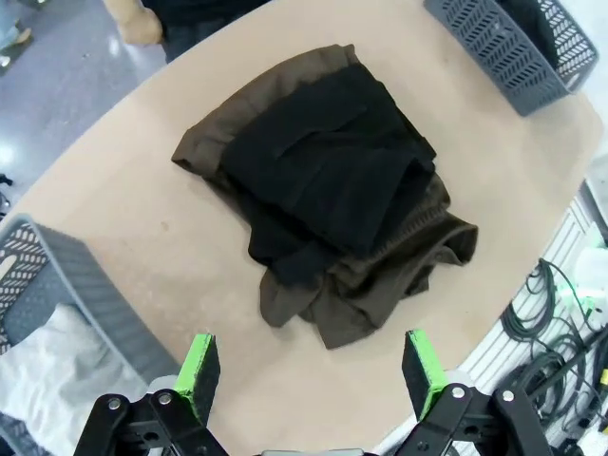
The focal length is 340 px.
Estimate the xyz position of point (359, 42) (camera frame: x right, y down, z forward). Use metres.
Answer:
(0.088, -0.289, 0.470)

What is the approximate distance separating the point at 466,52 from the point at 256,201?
1.514 ft

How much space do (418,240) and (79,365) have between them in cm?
40.6

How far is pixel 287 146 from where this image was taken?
310mm

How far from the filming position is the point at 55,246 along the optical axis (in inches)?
11.34

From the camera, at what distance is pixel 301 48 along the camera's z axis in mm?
457

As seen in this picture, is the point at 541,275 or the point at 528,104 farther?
the point at 541,275

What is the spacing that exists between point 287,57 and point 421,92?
207 millimetres

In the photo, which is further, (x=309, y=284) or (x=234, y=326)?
(x=234, y=326)

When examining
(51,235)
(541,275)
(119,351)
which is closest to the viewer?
(119,351)

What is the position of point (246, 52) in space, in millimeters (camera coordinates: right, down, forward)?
(-81, -256, 446)

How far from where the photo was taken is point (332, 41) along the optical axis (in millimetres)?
465

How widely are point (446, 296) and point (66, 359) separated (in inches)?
18.90

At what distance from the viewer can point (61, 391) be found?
25.9 centimetres

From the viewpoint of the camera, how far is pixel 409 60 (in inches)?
18.82

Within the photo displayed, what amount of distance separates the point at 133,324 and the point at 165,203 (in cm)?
15.4

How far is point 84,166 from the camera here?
1.313 ft

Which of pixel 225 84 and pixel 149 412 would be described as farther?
pixel 225 84

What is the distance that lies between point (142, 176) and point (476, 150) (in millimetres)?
481

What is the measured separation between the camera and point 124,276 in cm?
39.1

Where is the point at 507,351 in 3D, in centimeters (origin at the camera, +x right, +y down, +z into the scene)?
(42.8, 25.2, 59.7)

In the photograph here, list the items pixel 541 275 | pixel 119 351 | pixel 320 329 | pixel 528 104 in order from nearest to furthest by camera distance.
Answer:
pixel 119 351
pixel 320 329
pixel 528 104
pixel 541 275

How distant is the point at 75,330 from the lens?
0.330m
